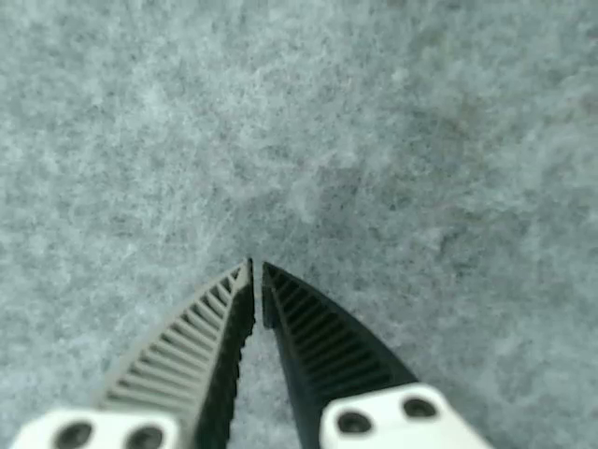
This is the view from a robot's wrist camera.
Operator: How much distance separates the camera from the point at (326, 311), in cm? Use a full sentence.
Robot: Relative to the camera, the point at (326, 311) sits at a depth of 10.4 centimeters.
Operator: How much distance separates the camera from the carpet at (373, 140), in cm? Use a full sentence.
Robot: Relative to the camera, the carpet at (373, 140) sits at a depth of 11.7 centimeters.
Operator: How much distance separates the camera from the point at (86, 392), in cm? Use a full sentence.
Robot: Relative to the camera, the point at (86, 392) sits at a depth of 12.3 centimeters.
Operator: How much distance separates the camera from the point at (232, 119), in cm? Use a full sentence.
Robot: Relative to the camera, the point at (232, 119) sits at a depth of 11.4 centimeters.
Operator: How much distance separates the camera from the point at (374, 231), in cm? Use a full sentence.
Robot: Relative to the camera, the point at (374, 231) sits at a depth of 12.2 centimeters.
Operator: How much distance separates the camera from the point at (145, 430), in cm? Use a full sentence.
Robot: Relative to the camera, the point at (145, 430) sits at a depth of 6.8 centimeters.
